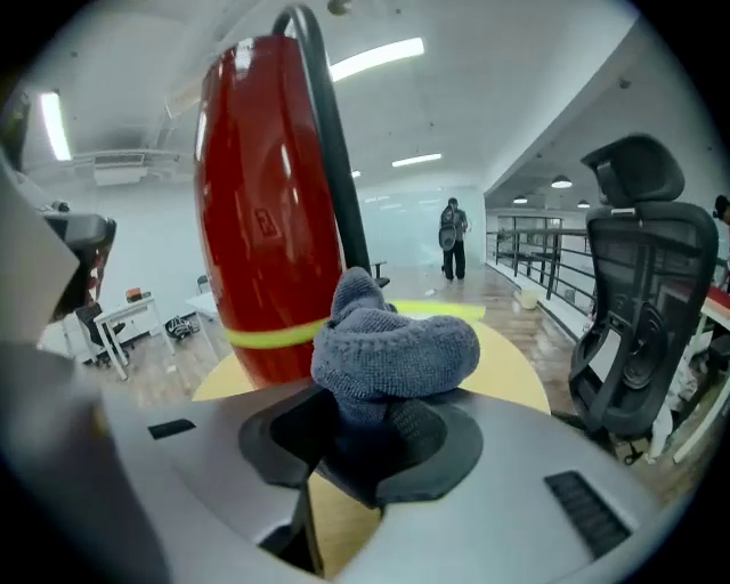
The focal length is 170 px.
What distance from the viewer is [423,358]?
65 millimetres

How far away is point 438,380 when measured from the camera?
64 millimetres

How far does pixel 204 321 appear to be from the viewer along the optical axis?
844mm

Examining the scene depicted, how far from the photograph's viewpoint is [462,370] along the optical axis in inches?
2.50

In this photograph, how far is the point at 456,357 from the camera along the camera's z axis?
6.3 cm

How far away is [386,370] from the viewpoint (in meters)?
0.065

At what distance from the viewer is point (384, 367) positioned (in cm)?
6.5

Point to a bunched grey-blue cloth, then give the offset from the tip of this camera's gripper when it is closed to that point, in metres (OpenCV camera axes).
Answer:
(394, 353), offset (0.020, -0.028, -0.041)
